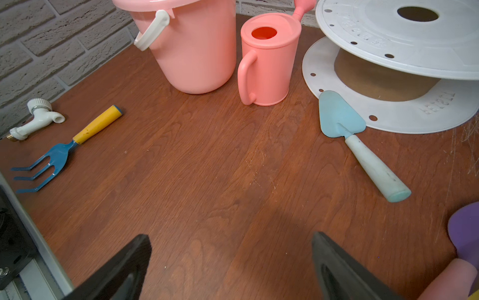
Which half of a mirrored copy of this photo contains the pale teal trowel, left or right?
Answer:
left
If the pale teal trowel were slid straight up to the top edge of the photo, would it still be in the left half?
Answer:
no
